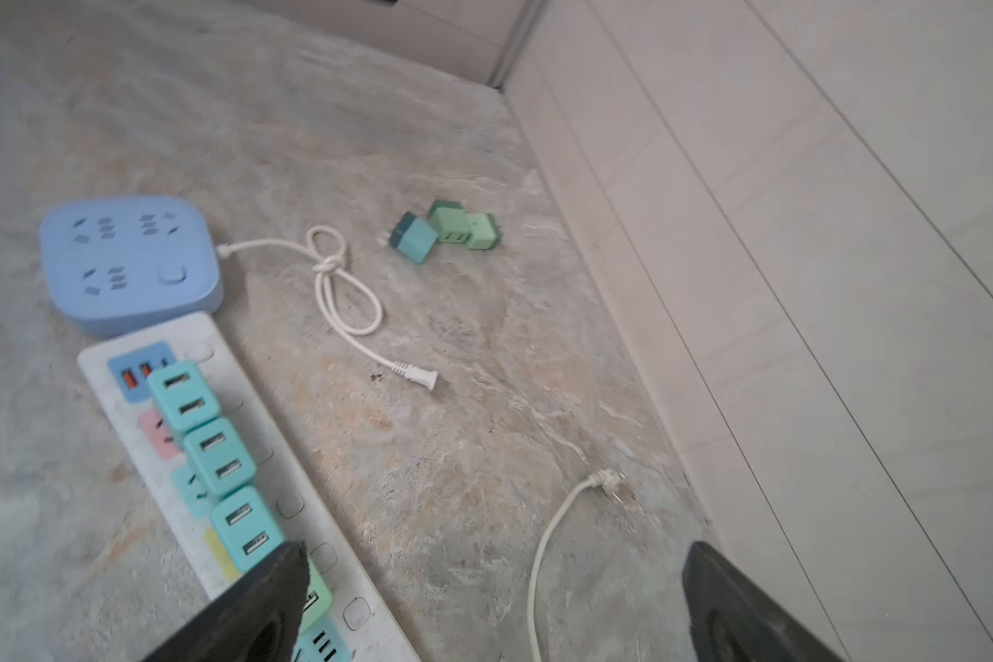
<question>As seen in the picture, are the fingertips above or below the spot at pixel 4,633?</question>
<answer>above</answer>
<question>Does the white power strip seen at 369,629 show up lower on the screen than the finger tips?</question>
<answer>yes</answer>
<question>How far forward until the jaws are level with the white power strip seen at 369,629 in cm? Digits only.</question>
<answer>9.6</answer>
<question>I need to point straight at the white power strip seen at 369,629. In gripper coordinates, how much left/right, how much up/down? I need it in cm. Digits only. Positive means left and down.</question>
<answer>[+8.6, +20.7]</answer>
